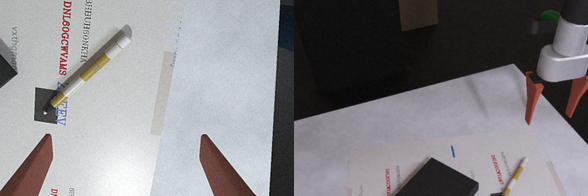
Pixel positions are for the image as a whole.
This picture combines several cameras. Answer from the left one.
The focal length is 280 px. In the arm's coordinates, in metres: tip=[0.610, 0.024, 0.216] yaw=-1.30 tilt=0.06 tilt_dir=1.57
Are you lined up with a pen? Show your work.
Pen: pixel (88, 72)
Where the gripper would land: (134, 72)
Error right in the image ≈ -0.048 m
Error up in the image ≈ 0.002 m
Image right, in the arm's axes = (cos(yaw), sin(yaw)) = (cos(-1.30), sin(-1.30)) = (0.267, -0.964)
Image up, in the arm's axes = (-sin(yaw), cos(yaw)) = (0.964, 0.267)
Move = error right × image right + error up × image up = -0.048 × (0.267, -0.964) + 0.002 × (0.964, 0.267) = (-0.011, 0.047) m
Target = tip + move = (0.610, 0.024) + (-0.011, 0.047) = (0.599, 0.071) m
Length of the move = √((-0.011)² + 0.047²) = 0.048 m
Lined up (within 0.02 m)? 0.048 ≥ 0.02, so no
